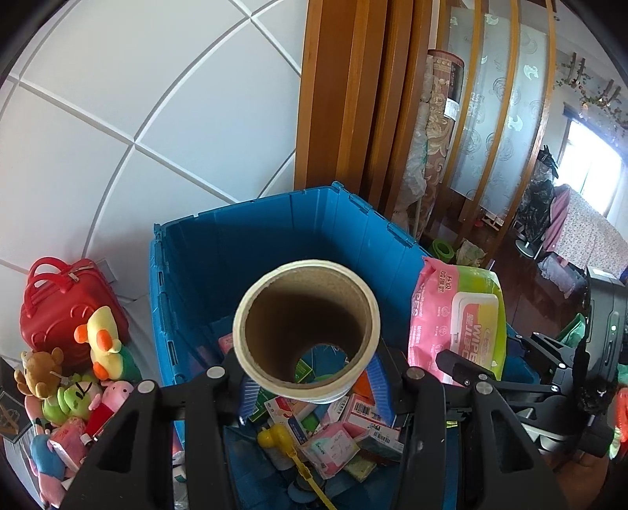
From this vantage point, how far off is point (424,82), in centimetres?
69.8 centimetres, roughly.
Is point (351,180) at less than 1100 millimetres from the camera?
yes
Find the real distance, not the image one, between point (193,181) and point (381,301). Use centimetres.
Approximately 54.9 centimetres.
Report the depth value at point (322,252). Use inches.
Depth: 24.6 inches.
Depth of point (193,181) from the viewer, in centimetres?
Point (193,181) sits about 55.6 centimetres away.
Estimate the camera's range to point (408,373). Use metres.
About 0.076 metres.
